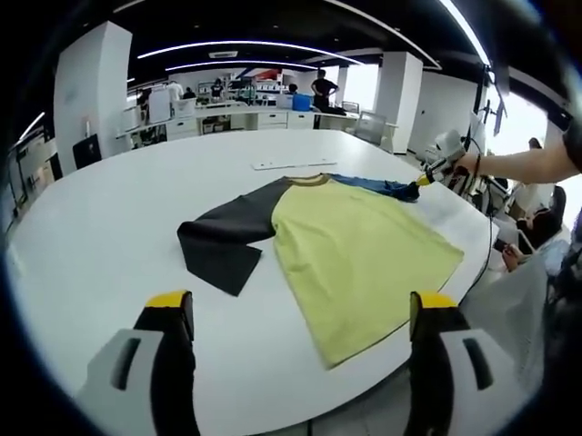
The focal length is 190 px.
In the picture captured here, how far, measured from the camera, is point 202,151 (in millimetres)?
690

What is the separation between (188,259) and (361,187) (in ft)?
1.467

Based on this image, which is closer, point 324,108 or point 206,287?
point 206,287

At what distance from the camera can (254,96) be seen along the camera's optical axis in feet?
15.682

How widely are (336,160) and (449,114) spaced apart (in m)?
4.848

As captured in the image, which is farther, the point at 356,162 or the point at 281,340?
the point at 356,162

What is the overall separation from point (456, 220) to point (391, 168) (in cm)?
36.0

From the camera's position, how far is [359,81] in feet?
15.492

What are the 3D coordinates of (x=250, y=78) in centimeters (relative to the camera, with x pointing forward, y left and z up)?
(461.2, 148.1, 411.1)

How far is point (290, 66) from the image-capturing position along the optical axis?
18.502ft

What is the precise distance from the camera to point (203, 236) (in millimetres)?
287

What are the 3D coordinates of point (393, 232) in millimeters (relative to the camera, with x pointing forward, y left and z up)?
(359, -192, -38)

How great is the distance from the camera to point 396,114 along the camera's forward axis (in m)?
3.539

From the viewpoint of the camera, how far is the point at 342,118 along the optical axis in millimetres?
2966

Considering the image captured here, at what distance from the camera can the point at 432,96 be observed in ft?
11.069

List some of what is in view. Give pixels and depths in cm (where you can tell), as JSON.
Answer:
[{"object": "thin white strip", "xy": [284, 164], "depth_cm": 60.6}, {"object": "round white table", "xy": [100, 227]}]

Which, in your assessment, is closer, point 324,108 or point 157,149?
point 157,149

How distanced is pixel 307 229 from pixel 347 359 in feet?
0.740
